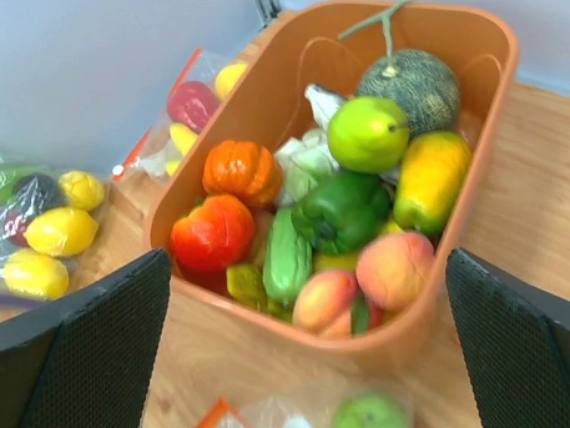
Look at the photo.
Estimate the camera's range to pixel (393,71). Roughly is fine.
approximately 20 inches
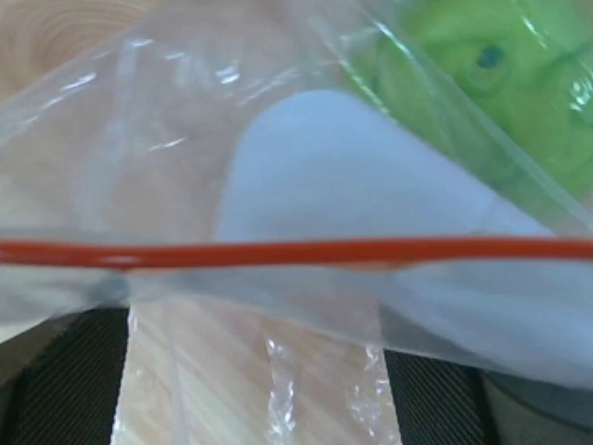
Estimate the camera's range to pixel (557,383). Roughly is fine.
approximately 3 inches
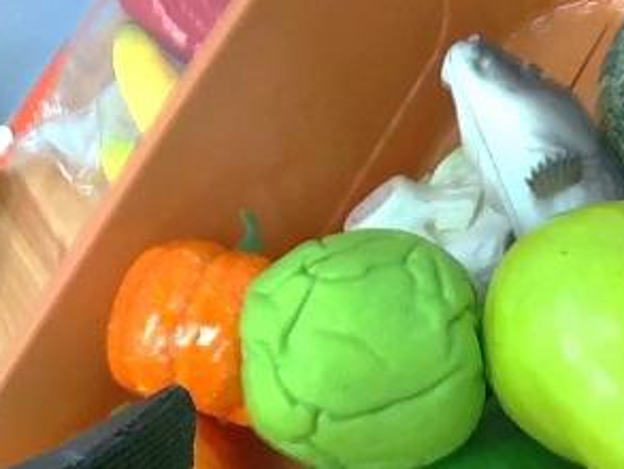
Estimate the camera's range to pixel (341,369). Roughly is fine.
approximately 8 inches
